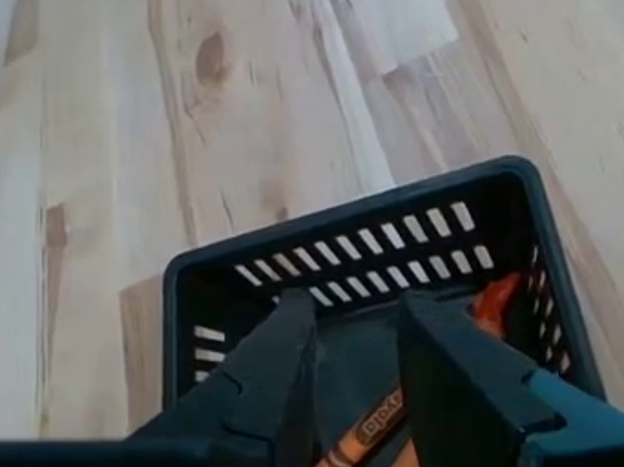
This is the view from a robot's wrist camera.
Depth-wise, along the approach, the crayon at (382, 418) lies in front of the fingers by 52 mm.
The separation between the fingertips and the black basket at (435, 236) measures 68 mm.
Lining my fingers up with the crayon at (382, 418) takes a sideways move of 12 mm to the right.
